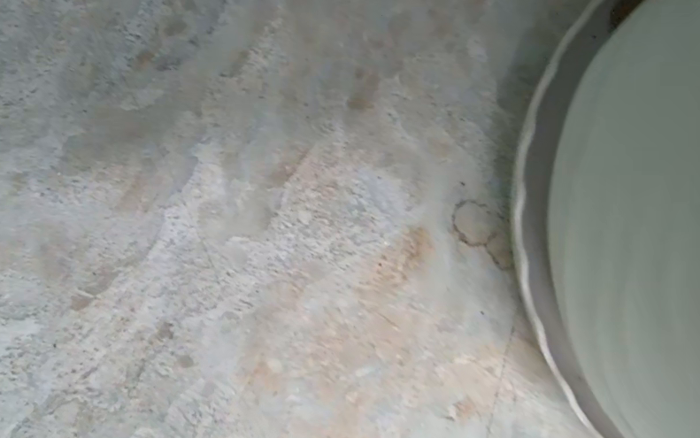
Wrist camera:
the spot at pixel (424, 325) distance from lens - 25 cm
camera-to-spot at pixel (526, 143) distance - 24 cm
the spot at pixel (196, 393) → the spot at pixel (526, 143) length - 16 cm
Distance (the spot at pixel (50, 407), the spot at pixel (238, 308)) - 8 cm
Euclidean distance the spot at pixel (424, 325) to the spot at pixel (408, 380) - 2 cm
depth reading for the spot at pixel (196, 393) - 23 cm
